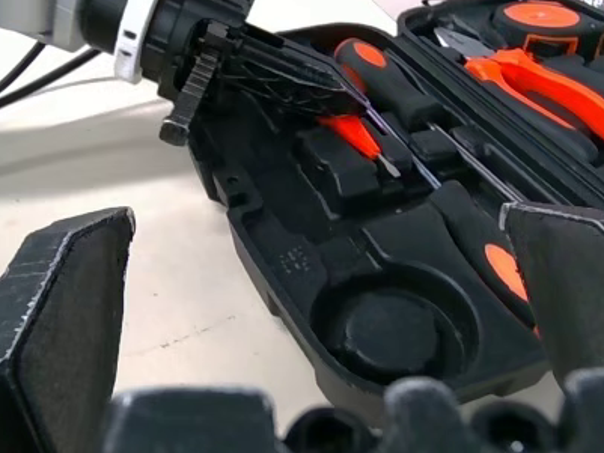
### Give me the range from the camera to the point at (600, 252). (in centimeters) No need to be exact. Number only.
8

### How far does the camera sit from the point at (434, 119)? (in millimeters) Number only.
308

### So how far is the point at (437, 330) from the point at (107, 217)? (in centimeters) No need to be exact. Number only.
16

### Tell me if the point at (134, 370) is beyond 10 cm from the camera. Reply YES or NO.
YES

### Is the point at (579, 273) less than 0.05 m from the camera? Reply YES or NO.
NO

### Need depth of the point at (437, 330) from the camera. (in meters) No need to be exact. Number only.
0.22

